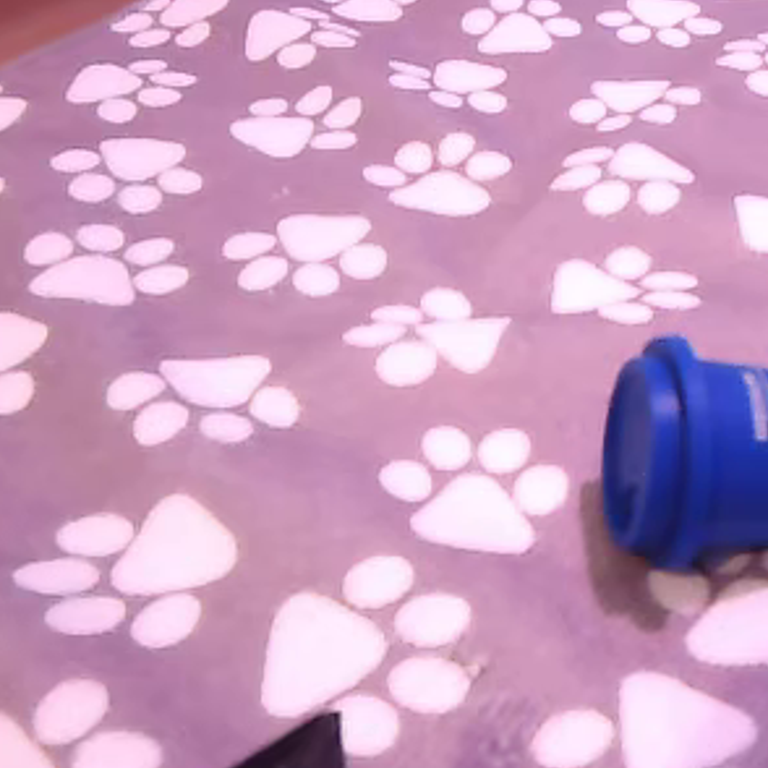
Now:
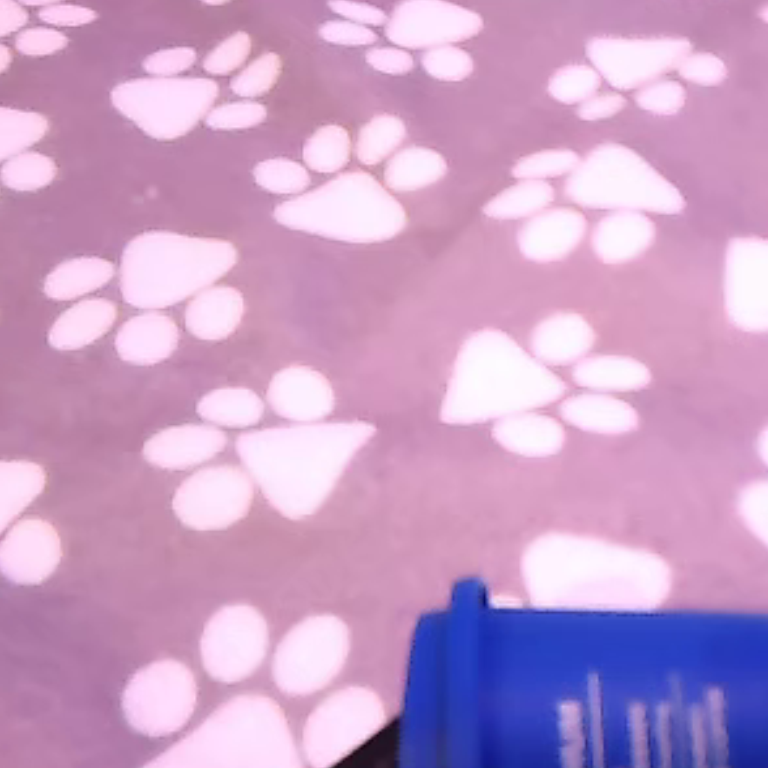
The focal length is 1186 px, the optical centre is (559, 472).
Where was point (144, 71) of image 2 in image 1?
[251, 113]
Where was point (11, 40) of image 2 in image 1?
[133, 96]
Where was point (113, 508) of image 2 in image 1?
[330, 378]
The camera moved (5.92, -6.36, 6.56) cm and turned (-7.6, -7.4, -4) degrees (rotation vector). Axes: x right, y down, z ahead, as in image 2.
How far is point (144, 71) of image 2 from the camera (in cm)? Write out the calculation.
Same point in image 1: (251, 113)
Lens distortion: small
Without the rotation = (251, 113) rotated by (7.6, 7.4, 4) degrees = (430, -72)
Disparity in x = 430 - 144 = 286 px
Pixels from centre = 430 - 559 = -129 px
Depth = (focal length * move right - pixels from centre * move ahead) / disparity = (1186 * 5.92 - (-129) * 6.56) / 286 = (7021.12 - (-846.24)) / 286 = 7867.36 / 286 = 27.5 cm
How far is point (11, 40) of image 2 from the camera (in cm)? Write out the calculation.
Same point in image 1: (133, 96)
Lens distortion: small
Without the rotation = (133, 96) rotated by (7.6, 7.4, 4) degrees = (314, -93)
Disparity in x = 314 - 11 = 303 px
Pixels from centre = 314 - 559 = -245 px
Depth = (focal length * move right - pixels from centre * move ahead) / disparity = (1186 * 5.92 - (-245) * 6.56) / 303 = (7021.12 - (-1607.2)) / 303 = 8628.32 / 303 = 28.5 cm
